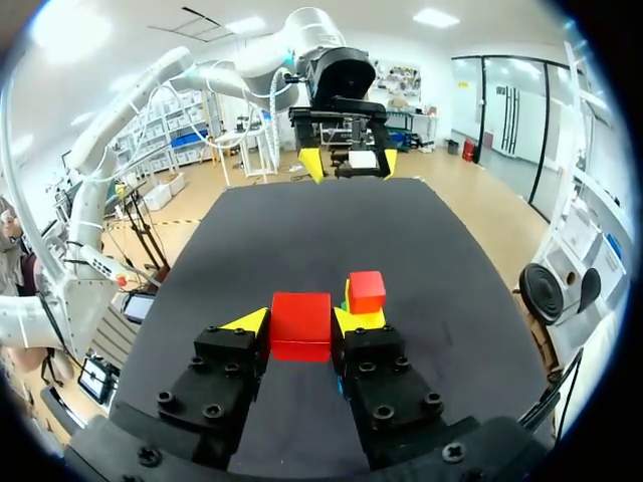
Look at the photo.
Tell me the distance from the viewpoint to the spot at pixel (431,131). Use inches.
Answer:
140.6 in
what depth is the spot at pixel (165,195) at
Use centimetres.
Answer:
245.2 cm
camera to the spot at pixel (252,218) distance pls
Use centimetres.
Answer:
51.5 cm
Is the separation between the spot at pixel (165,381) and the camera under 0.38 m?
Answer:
Yes
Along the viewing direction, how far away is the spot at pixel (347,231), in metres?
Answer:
0.445 m
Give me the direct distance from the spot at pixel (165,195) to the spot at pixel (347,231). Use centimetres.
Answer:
293.0 cm
